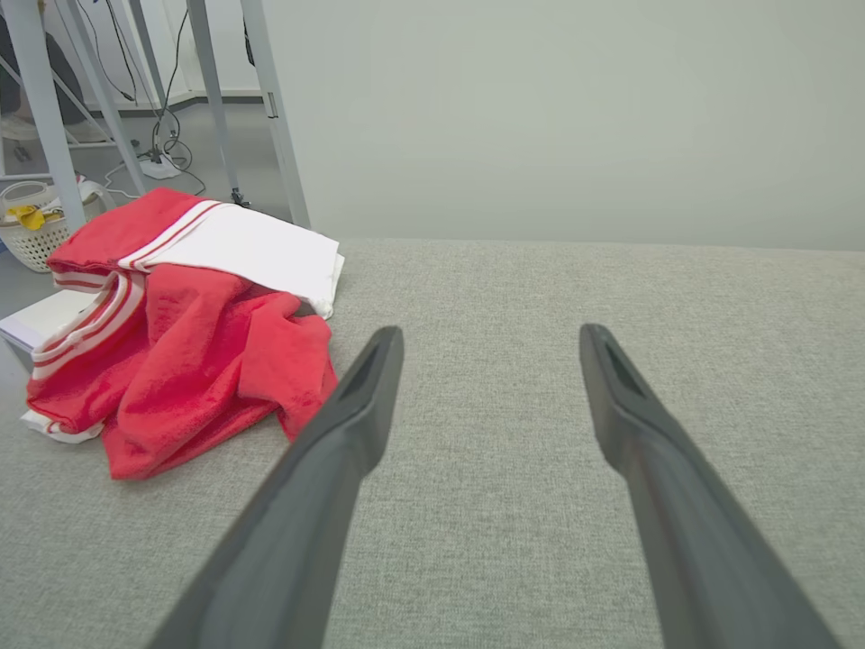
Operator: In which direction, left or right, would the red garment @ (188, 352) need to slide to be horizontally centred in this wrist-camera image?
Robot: right
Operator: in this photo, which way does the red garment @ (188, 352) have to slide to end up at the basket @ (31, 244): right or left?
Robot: left
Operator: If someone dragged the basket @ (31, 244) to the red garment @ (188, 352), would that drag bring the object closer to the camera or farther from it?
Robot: closer
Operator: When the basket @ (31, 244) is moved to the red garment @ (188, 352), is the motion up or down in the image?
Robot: down
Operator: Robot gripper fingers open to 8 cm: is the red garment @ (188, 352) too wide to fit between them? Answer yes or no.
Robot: yes
